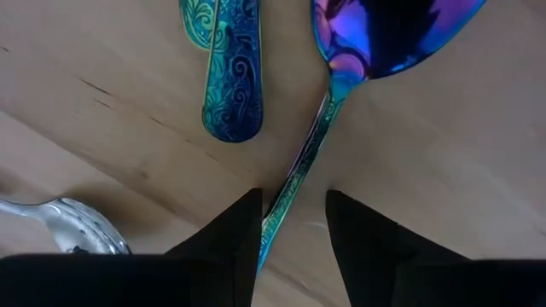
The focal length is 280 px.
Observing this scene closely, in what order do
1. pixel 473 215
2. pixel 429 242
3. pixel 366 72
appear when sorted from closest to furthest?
1. pixel 429 242
2. pixel 366 72
3. pixel 473 215

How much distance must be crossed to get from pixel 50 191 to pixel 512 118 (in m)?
0.18

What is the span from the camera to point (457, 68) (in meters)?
0.09

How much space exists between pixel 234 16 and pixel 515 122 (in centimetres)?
10.2

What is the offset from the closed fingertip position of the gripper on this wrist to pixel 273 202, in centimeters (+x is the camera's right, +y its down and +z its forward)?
(-1.1, 0.0, 0.4)

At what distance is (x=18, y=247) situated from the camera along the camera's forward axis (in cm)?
13.4

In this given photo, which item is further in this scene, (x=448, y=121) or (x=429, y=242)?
(x=448, y=121)

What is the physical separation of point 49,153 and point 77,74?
3.8 cm

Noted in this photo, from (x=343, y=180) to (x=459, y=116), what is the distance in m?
0.05

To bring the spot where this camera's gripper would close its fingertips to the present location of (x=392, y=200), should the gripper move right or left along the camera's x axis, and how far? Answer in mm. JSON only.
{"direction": "right", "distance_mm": 37}

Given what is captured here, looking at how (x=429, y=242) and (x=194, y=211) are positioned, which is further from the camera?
(x=194, y=211)

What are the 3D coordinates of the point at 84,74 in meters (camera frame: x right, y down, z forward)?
(-0.069, -0.030, 0.099)

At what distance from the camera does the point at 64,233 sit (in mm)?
110

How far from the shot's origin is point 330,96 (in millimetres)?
95

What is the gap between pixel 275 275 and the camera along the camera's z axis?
0.426ft

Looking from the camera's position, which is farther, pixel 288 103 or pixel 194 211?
pixel 194 211

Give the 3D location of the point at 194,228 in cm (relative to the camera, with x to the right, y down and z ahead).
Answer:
(-3.6, 3.2, 12.2)

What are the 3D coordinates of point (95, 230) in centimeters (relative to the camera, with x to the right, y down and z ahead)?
(-7.0, 2.9, 10.7)

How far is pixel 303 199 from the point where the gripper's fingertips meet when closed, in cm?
0.4

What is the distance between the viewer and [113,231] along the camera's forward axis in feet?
0.36

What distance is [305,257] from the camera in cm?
12.4

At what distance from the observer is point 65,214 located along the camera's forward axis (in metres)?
0.11

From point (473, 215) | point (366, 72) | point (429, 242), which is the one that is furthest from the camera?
point (473, 215)

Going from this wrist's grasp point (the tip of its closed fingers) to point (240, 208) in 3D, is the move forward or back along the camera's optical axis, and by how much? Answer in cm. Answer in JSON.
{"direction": "back", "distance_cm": 2.5}

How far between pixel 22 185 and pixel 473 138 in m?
0.18

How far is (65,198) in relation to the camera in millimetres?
114

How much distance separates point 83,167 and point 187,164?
4.5 centimetres
